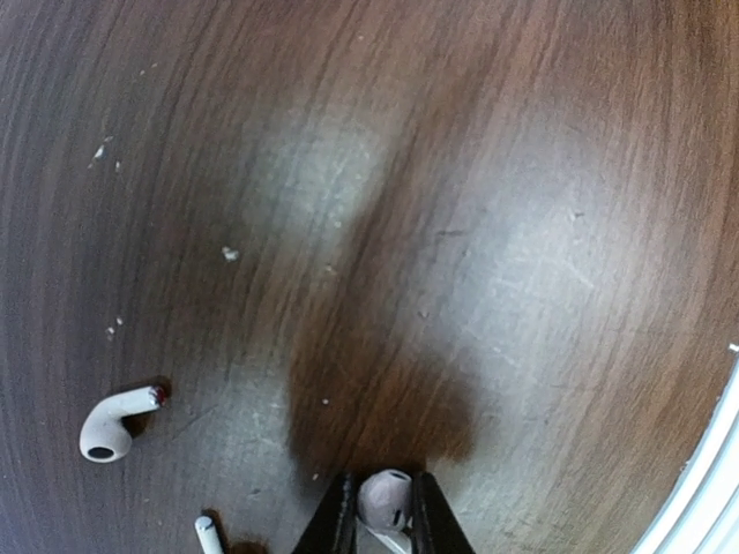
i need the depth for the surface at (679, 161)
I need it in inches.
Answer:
Estimated at 3.2 in.
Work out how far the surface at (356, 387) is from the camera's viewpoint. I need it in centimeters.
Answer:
Maybe 9.1 cm.
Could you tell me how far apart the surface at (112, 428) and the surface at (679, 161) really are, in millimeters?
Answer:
My estimate is 172 mm.
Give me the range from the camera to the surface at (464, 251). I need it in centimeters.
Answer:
Estimated at 8.6 cm.
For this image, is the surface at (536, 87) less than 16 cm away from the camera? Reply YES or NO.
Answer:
YES
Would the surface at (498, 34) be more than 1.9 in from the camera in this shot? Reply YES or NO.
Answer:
YES
